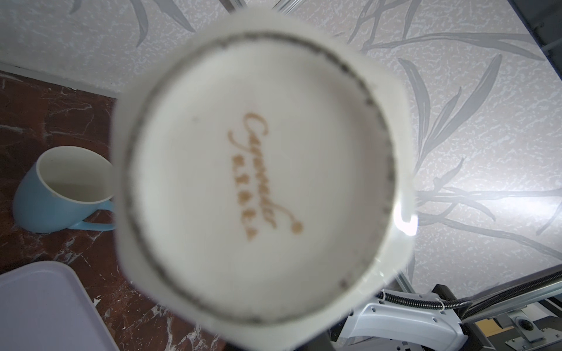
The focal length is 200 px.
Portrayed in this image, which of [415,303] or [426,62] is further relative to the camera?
[426,62]

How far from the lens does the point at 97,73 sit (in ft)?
1.568

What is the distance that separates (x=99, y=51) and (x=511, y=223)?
1.135 m

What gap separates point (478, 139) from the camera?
21.88 inches

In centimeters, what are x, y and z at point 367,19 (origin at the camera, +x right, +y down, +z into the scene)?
(26.3, -43.8, 59.3)

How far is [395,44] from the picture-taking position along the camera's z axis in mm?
583

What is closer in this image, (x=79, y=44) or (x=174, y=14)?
(x=79, y=44)

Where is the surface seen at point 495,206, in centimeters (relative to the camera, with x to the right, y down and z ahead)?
(61.6, 8.5, 56.1)

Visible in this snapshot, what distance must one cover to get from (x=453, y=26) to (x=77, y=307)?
3.201ft

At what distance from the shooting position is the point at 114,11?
39.7 cm

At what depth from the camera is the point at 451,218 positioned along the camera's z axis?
590 mm

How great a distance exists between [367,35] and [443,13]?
19.6 cm

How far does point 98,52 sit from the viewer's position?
0.442m

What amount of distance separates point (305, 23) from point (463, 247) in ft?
2.657

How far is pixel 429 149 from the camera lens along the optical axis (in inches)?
23.12

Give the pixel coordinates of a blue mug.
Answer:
(40,198)

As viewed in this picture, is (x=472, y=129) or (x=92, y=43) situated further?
(x=472, y=129)

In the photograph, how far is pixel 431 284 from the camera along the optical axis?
0.619 meters
